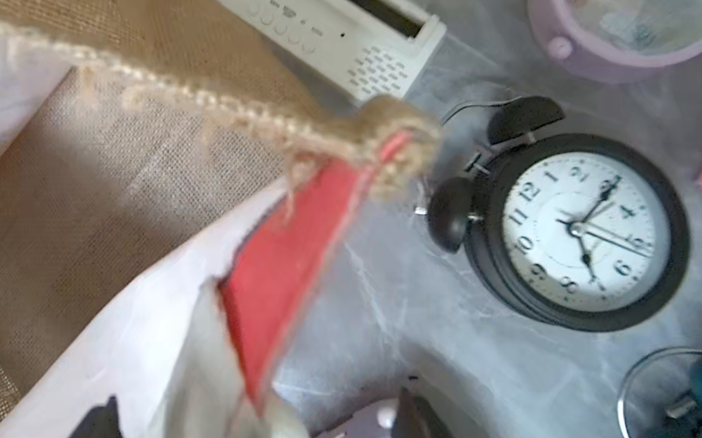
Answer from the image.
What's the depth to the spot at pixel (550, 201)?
Close to 27.4 centimetres.
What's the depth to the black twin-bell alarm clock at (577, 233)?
Close to 27.1 centimetres.
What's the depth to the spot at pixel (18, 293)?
Close to 30.5 centimetres.
